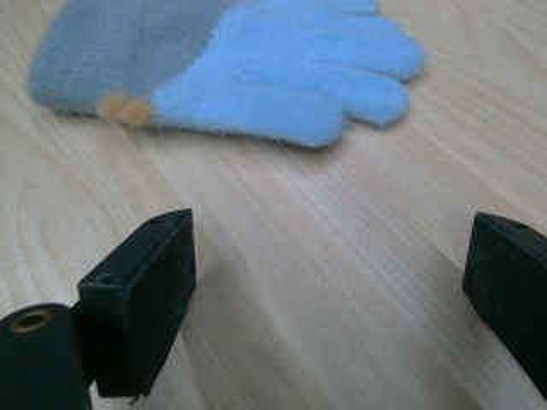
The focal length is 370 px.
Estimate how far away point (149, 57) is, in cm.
13.1
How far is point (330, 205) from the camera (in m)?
0.116
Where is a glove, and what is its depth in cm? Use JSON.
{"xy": [267, 69], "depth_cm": 13.0}
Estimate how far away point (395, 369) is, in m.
0.093
